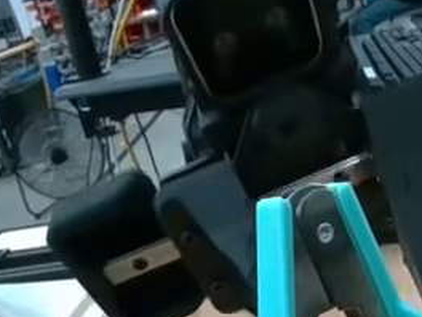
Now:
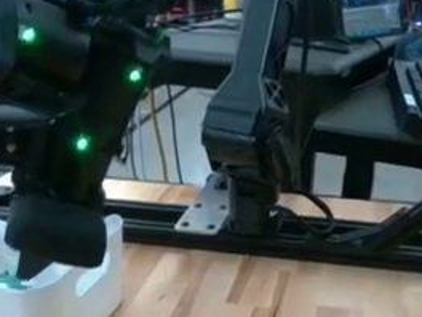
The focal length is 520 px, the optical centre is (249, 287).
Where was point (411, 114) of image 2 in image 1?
[374, 86]
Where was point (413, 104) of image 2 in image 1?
[373, 76]
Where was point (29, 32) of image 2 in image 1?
moved
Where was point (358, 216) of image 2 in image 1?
hidden
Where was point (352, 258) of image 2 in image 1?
hidden
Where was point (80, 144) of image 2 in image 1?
moved
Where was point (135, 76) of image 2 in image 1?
moved
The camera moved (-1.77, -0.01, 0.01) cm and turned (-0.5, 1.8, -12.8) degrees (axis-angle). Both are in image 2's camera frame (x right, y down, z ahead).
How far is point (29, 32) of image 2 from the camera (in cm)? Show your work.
In image 1: it moved, so can't triangulate
Depth ≈ 28.1 cm
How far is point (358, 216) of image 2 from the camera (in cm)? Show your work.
In image 1: hidden, so can't triangulate
Depth ≈ 67.5 cm
